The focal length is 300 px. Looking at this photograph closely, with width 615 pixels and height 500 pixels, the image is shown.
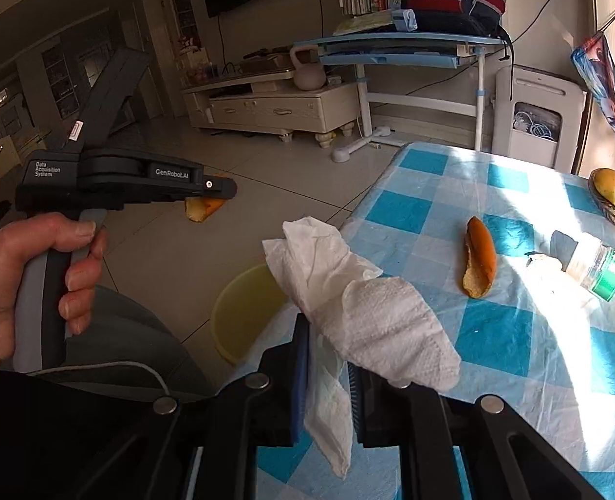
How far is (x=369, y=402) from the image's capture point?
7.1 cm

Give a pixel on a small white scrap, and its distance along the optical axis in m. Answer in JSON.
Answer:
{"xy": [543, 263], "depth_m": 0.178}

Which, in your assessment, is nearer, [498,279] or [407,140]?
[498,279]

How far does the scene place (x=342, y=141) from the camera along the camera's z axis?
4.942 ft

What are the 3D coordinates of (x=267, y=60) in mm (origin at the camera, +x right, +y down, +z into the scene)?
(-243, -1054, 1422)

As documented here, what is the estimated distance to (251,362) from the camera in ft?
0.618

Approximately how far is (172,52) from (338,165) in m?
3.333

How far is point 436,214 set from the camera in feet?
0.885

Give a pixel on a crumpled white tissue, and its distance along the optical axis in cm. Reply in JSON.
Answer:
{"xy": [363, 314], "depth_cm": 9.3}

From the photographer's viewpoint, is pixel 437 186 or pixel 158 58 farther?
pixel 158 58

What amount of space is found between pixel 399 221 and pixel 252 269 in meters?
0.313

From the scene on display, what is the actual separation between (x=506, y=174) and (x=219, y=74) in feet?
8.544

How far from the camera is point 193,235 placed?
1120 mm

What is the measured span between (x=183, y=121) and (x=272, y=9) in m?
1.884

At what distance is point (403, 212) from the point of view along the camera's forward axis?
0.280 m

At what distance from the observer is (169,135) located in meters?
2.658

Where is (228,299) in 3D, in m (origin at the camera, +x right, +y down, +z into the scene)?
(-0.135, 0.084, 0.495)

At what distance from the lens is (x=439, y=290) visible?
0.205 m

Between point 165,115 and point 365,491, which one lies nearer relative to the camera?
point 365,491
